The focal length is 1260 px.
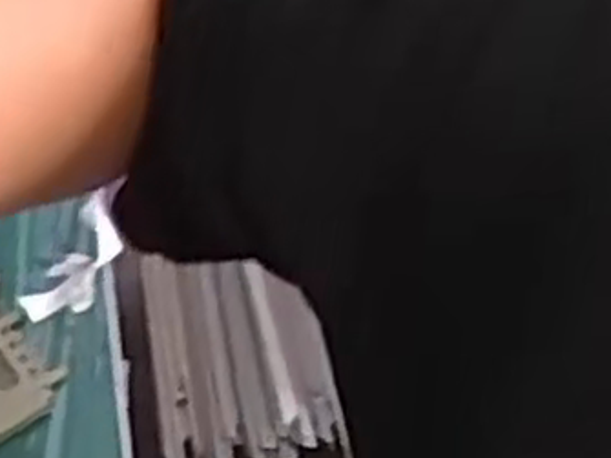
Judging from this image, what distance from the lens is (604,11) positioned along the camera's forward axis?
290 mm

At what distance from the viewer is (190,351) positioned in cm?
87.6

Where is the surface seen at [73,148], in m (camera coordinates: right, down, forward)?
(-0.065, -0.022, 0.351)

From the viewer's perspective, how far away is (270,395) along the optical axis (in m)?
0.833

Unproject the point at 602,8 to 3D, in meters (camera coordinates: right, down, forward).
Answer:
(0.069, -0.051, 0.291)

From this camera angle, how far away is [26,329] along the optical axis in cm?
71.3

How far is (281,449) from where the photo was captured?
2.758 feet

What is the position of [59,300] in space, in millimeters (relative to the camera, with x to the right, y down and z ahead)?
(-138, 40, 712)

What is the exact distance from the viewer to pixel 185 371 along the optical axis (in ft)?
2.909

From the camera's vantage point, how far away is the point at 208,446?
882mm

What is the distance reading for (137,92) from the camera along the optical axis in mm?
355

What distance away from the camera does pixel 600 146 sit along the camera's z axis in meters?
0.288
